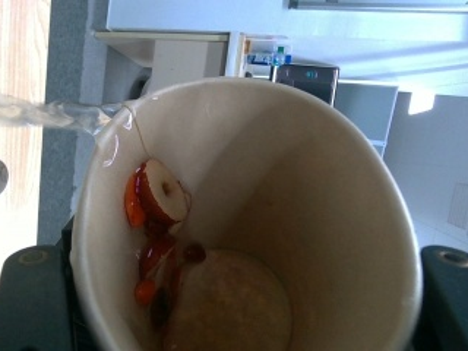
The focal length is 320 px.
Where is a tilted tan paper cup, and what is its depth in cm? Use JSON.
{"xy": [244, 220], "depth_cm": 14.3}
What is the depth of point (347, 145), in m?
0.085
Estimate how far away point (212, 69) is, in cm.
141.9
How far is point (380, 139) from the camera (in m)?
1.862
